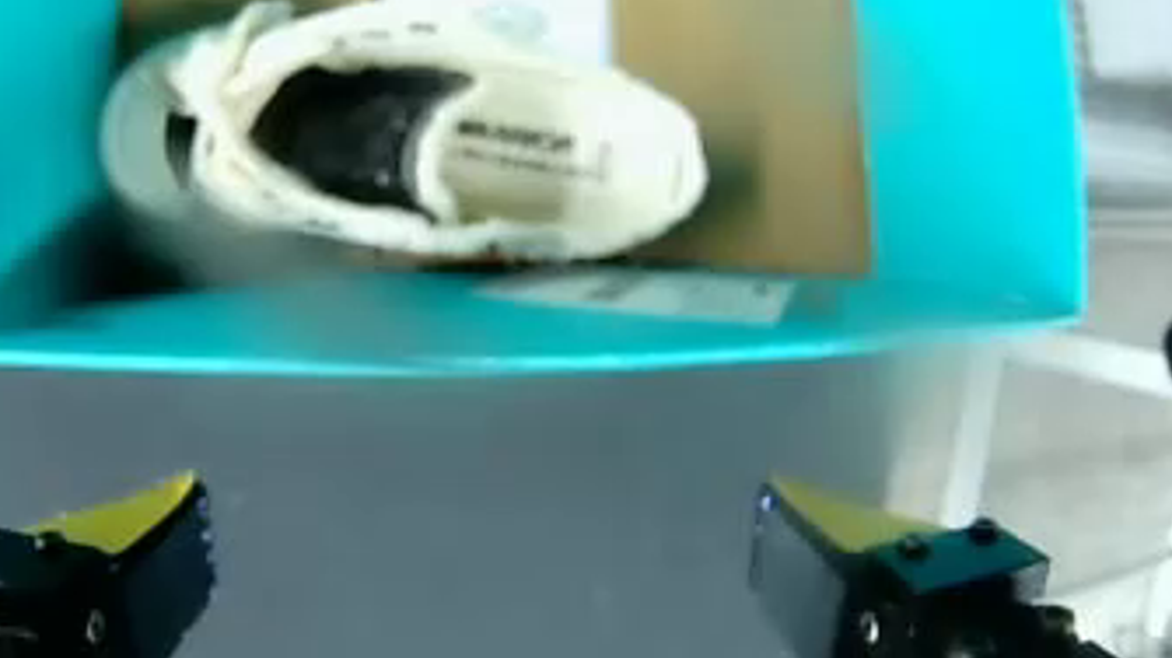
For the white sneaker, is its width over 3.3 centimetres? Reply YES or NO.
YES.
